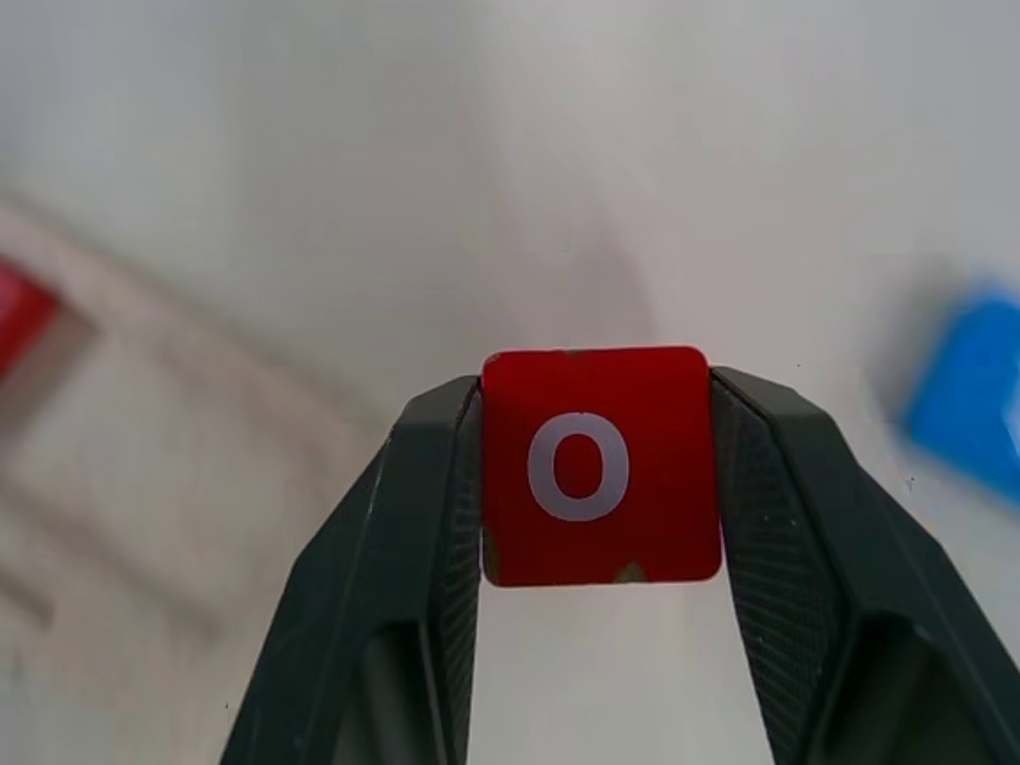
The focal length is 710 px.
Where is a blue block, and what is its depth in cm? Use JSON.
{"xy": [1019, 404], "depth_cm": 12.1}
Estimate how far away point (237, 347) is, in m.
0.145
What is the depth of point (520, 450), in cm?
9.5
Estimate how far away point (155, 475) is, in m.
0.141
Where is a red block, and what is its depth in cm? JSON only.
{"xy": [599, 454], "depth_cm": 9.4}
